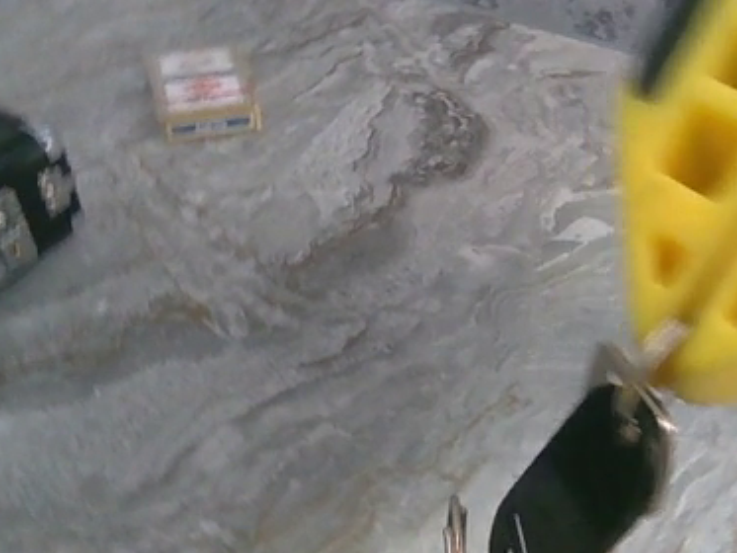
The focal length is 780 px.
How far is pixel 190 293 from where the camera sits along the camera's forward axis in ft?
1.29

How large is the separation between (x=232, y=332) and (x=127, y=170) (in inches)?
6.00

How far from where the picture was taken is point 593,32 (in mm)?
696

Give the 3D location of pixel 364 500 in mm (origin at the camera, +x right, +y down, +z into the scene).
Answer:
(-1, 89, 305)

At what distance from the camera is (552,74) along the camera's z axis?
56.7 cm

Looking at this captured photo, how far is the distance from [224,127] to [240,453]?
0.24 metres

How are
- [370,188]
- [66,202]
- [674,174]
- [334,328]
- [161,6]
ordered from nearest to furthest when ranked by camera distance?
[674,174]
[334,328]
[66,202]
[370,188]
[161,6]

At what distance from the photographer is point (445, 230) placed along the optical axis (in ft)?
1.42

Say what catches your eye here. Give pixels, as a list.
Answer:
- key (581, 486)

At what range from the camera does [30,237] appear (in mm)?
390

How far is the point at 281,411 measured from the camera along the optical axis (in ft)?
1.11

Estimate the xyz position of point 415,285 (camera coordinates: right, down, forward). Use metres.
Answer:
(0.025, 0.005, 0.399)

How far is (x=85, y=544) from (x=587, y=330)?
239 millimetres

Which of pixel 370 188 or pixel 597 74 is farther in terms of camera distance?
pixel 597 74

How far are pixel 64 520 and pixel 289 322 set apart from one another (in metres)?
0.13

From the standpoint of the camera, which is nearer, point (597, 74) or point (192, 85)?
point (192, 85)

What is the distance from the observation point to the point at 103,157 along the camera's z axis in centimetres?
48.3

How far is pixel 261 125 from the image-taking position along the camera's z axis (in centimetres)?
50.9
